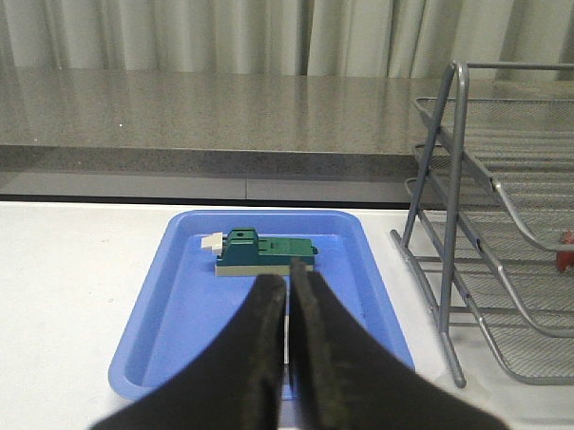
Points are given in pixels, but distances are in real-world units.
Distance of point (x=0, y=170) relative to point (x=233, y=250)?
Around 42.5 centimeters
Point (x=0, y=170) vs point (x=450, y=78), which is nearer the lens?
Point (x=450, y=78)
Tell me which of point (x=329, y=175) and point (x=279, y=34) is more distant from the lens.
Point (x=279, y=34)
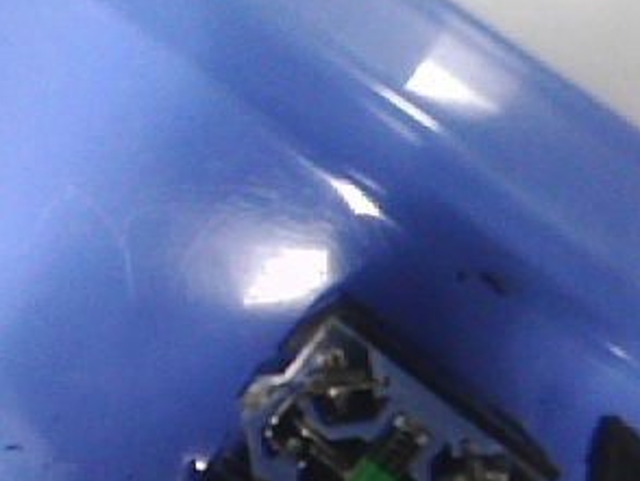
Distance of point (x=569, y=425) relative to point (x=18, y=38)?
Around 9.9 centimeters
Point (x=297, y=22) vs point (x=569, y=425), which is nearer the lens?
Point (x=297, y=22)
Tell me which of point (x=377, y=103) and point (x=614, y=466) is more distant from the lens.
Point (x=377, y=103)
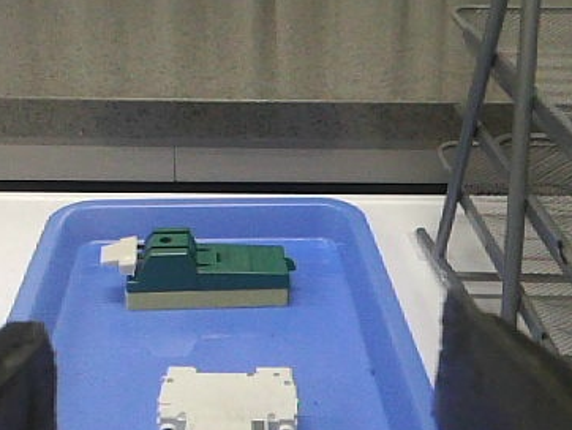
Distance of point (x=335, y=90) relative to point (x=530, y=106)?
Around 31.4 centimeters
Point (x=530, y=106) vs point (x=274, y=94), which is nearer the lens?
Point (x=530, y=106)
Tell me which of point (x=289, y=169) and point (x=49, y=421) is more distant from the lens.
Point (x=289, y=169)
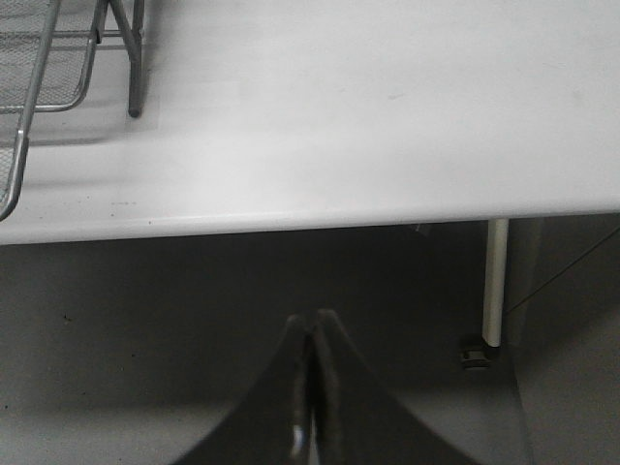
Distance of point (x=72, y=404) relative to point (x=471, y=373)?
Around 86.3 centimeters
Point (x=471, y=373) vs point (x=324, y=374), which is nearer the lens?
Point (x=324, y=374)
Tell me which of point (x=231, y=115) and point (x=72, y=404) is more distant from the lens.
Point (x=72, y=404)
